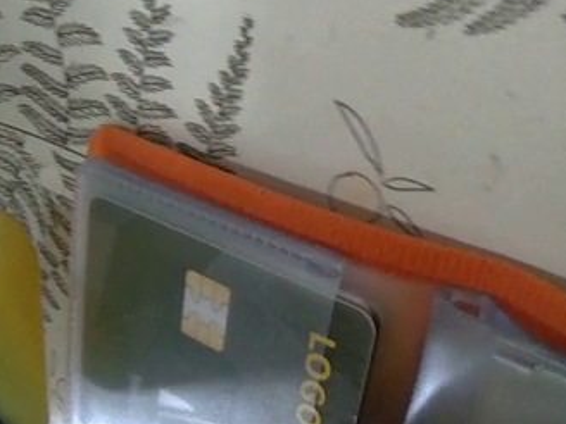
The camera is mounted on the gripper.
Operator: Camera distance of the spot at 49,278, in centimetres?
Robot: Maybe 14.3 centimetres.
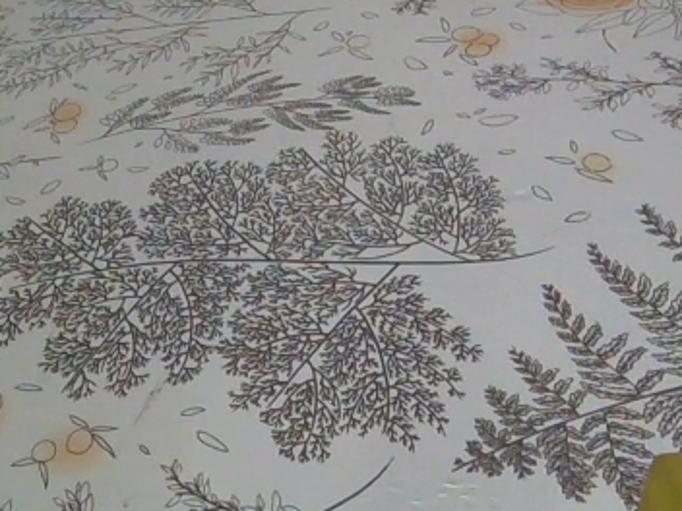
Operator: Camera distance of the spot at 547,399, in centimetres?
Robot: Maybe 17.8 centimetres.
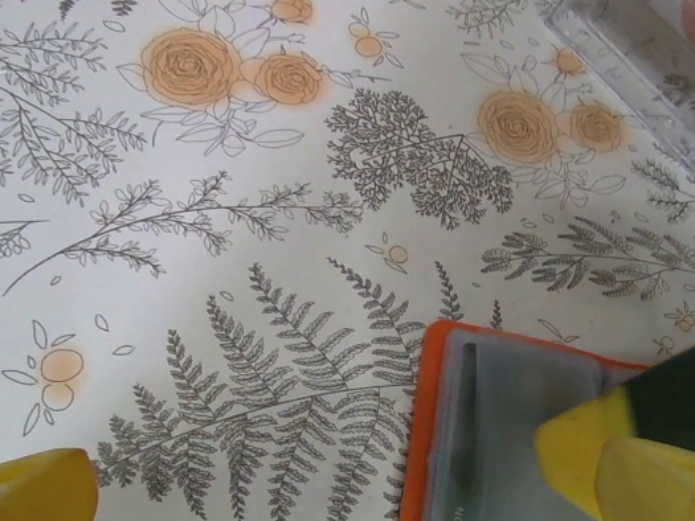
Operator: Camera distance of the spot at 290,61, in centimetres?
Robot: Maybe 22.8 centimetres.
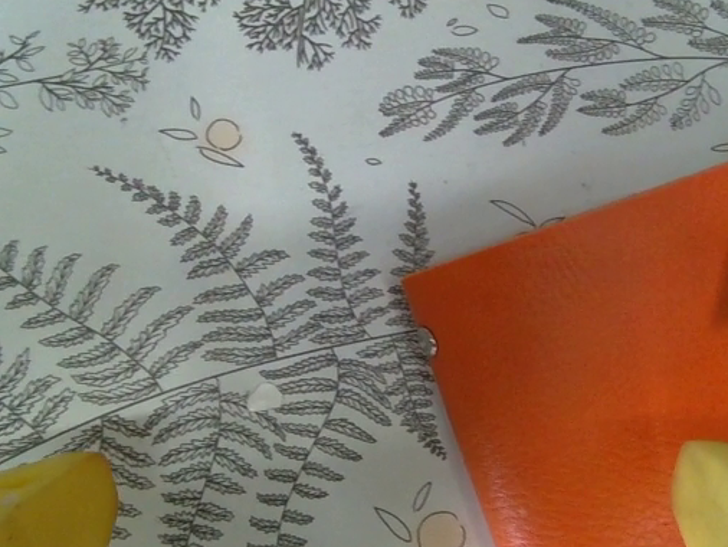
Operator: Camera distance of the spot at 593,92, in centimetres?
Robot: Maybe 13.5 centimetres.
